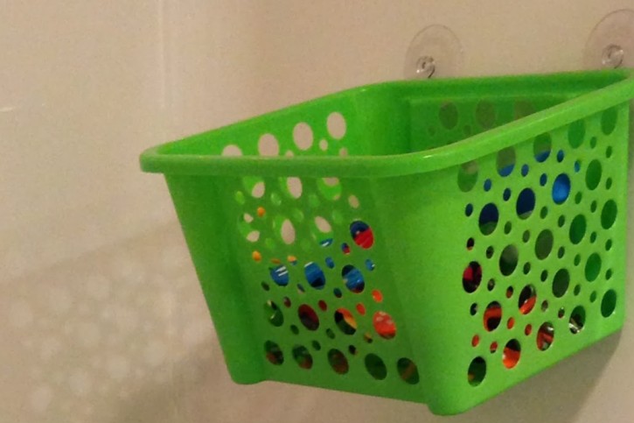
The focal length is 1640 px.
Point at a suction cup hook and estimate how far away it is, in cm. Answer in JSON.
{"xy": [622, 42], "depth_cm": 102.2}
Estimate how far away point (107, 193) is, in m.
1.223
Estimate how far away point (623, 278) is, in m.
1.060
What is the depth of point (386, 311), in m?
0.968
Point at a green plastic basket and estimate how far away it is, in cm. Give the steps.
Position in the image: (414, 231)
Opposite edges: (195, 260), (625, 207)
Size in pixels = √((625 − 195)² + (260 − 207)²) = 433 px
Real size ≈ 26.2 cm
Distance = focal length × real size ÷ size in pixels = 1640 × 26.2 ÷ 433 = 99.2 cm
